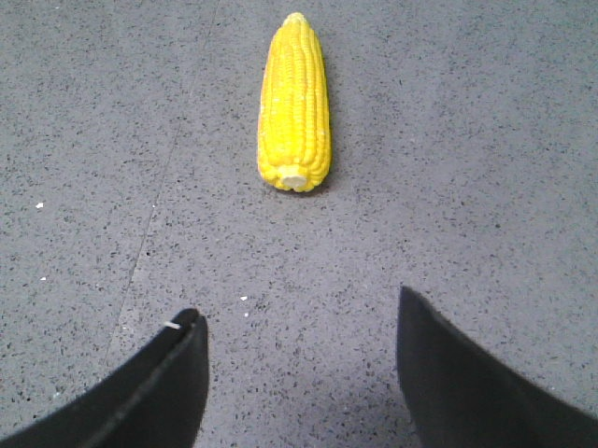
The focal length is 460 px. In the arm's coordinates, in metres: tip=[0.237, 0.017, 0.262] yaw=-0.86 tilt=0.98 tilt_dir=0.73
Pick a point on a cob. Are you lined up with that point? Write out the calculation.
Cob: pixel (293, 126)
Spot straight below the gripper: (316, 445)
Error right in the image: about -0.008 m
Error up in the image: about 0.182 m
Image right, in the arm's axes = (cos(yaw), sin(yaw)) = (cos(-0.86), sin(-0.86)) = (0.652, -0.758)
Image up, in the arm's axes = (-sin(yaw), cos(yaw)) = (0.758, 0.652)
Move = error right * image right + error up * image up = -0.008 * (0.652, -0.758) + 0.182 * (0.758, 0.652) = (0.133, 0.125) m
Target = tip + move = (0.237, 0.017) + (0.133, 0.125) = (0.370, 0.142) m
Distance to move = sqrt(0.133^2 + 0.125^2) = 0.183 m
Lined up (within 0.02 m)? 0.183 >= 0.02, so no
